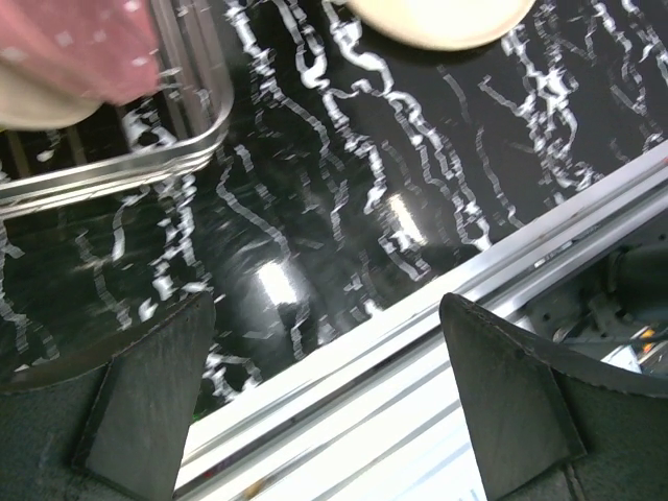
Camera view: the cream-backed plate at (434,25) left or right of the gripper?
right

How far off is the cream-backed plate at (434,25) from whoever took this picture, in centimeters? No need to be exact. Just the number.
32

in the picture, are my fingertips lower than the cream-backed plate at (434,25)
yes

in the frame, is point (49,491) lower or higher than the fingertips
lower

